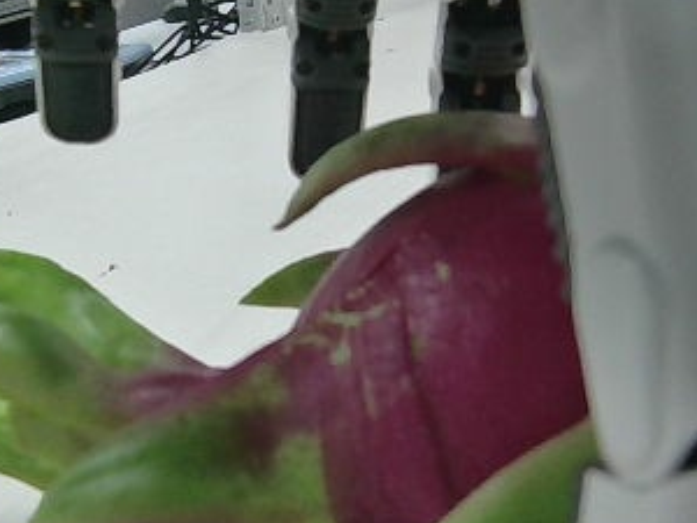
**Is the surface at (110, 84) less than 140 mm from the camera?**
No

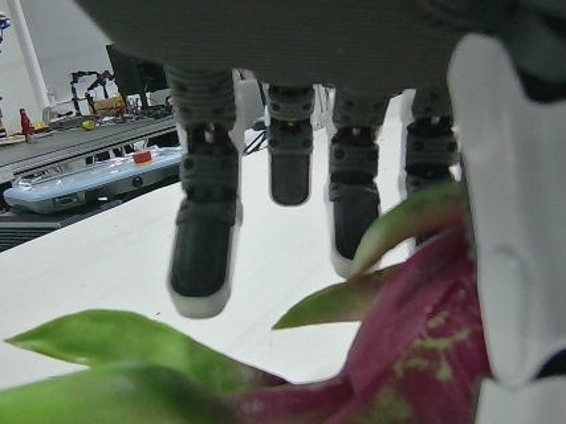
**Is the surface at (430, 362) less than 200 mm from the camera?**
Yes

